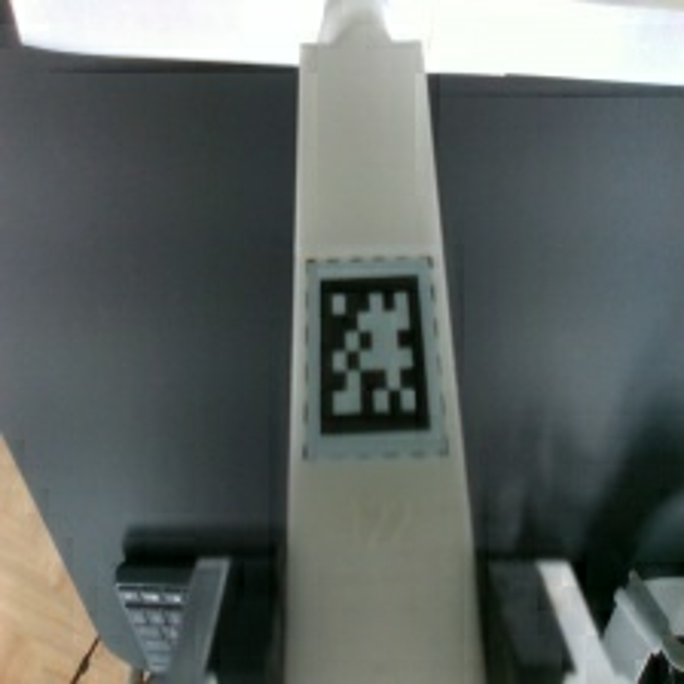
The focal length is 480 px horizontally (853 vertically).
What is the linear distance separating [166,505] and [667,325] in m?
0.399

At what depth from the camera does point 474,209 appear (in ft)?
0.947

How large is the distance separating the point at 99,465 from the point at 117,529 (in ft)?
0.186

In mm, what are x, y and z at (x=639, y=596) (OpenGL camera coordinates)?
(259, -130, -428)

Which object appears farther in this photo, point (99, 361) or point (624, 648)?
point (624, 648)

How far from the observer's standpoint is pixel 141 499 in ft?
1.400

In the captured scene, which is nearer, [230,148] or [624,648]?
[230,148]

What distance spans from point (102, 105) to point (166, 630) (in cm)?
33.5

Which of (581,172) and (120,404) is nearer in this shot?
(581,172)

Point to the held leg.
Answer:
(374,337)

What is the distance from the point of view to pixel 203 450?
39.5 centimetres

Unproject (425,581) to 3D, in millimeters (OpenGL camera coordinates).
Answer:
(12, -22, -76)

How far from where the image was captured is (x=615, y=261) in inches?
11.94

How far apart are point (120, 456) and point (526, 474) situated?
0.335 m

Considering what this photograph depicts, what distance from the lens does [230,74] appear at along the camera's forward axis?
0.257 m

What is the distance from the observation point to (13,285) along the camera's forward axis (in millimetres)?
324

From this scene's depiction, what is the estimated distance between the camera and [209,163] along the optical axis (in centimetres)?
28.1

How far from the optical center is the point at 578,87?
255mm
